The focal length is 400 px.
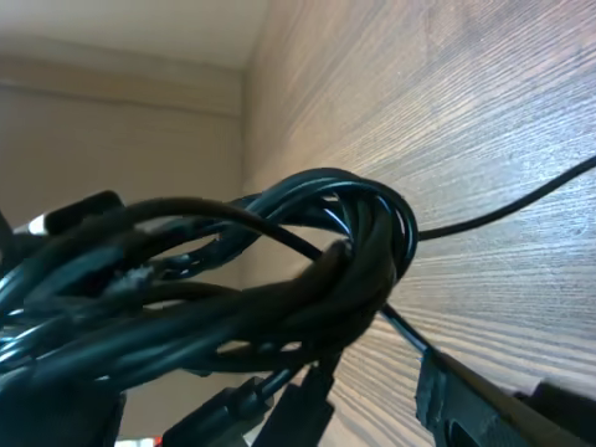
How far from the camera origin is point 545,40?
0.703ft

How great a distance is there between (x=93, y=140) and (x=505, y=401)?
870 millimetres

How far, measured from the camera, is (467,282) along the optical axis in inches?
10.16

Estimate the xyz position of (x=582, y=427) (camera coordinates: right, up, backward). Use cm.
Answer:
(13.0, -9.3, -18.9)

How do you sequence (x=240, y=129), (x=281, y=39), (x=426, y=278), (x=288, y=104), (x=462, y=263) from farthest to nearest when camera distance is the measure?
1. (x=240, y=129)
2. (x=281, y=39)
3. (x=288, y=104)
4. (x=426, y=278)
5. (x=462, y=263)

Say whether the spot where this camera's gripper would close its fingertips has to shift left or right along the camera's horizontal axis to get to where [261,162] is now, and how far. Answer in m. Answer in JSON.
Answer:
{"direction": "left", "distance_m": 0.063}

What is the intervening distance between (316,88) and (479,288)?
1.129ft

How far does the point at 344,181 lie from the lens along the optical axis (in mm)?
115

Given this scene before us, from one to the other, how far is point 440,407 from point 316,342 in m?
0.030

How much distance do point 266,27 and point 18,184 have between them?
1.821 ft

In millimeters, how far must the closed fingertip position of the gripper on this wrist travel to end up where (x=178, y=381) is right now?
793

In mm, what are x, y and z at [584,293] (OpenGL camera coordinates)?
(132, -32, -191)

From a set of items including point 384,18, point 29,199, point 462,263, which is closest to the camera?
point 462,263

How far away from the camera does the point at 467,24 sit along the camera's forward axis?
0.267 metres

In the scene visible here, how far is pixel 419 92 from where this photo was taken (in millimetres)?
312

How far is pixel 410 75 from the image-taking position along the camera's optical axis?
32.3cm

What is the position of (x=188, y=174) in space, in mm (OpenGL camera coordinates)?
(-235, 105, -848)

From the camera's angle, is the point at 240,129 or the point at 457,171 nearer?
the point at 457,171

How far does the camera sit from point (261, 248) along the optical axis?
0.722 metres

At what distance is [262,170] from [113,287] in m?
0.641

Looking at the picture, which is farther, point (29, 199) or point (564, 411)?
point (29, 199)

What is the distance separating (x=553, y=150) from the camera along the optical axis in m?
0.208

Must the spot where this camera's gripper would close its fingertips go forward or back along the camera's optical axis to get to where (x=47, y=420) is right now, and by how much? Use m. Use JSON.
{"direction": "back", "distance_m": 0.033}

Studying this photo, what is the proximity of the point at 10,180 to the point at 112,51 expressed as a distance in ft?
1.089

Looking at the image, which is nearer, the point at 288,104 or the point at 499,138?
the point at 499,138

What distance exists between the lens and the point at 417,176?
0.309 meters

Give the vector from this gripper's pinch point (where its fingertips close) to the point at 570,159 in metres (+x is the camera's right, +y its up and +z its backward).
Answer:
(0.136, 0.065, -0.104)
